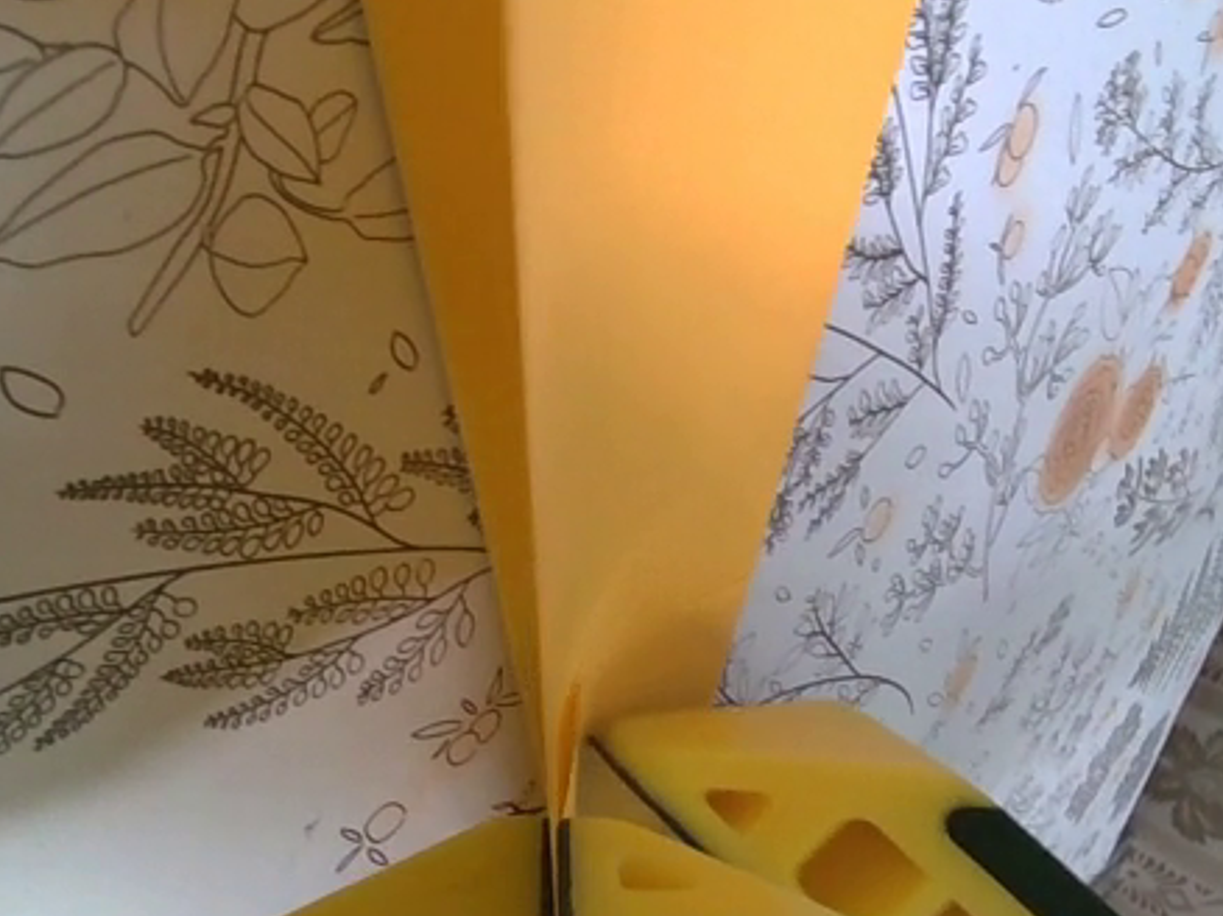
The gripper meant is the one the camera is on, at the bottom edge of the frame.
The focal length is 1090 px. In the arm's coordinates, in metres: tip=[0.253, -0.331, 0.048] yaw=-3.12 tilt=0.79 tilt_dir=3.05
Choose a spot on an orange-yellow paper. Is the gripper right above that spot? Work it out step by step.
Orange-yellow paper: at (640, 4)
Going straight down, the gripper lands at: (328, 692)
Offset right in the image ≈ 0.032 m
Offset up in the image ≈ 0.064 m
Image right, in the arm's axes = (cos(yaw), sin(yaw)) = (cos(-3.12), sin(-3.12)) = (-1.000, -0.022)
Image up, in the arm's axes = (-sin(yaw), cos(yaw)) = (0.022, -1.000)
Move = offset right × image right + offset up × image up = 0.032 × (-1.000, -0.022) + 0.064 × (0.022, -1.000) = (-0.031, -0.065) m
Target = tip + move = (0.253, -0.331) + (-0.031, -0.065) = (0.222, -0.396) m
Length of the move = √((-0.031)² + (-0.065)²) = 0.072 m
Lined up (within 0.02 m)? 0.072 ≥ 0.02, so no
